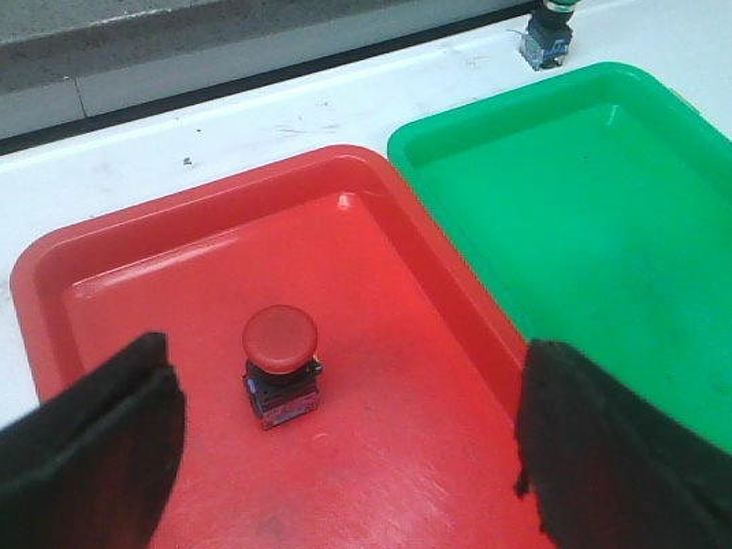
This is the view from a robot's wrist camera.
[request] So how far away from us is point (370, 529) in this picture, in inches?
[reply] 14.4
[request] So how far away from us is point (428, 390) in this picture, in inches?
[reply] 16.3
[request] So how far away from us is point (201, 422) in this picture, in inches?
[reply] 15.4
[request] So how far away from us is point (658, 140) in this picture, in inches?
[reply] 22.3
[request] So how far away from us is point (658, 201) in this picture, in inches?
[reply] 20.6
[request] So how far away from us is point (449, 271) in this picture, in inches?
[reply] 16.9
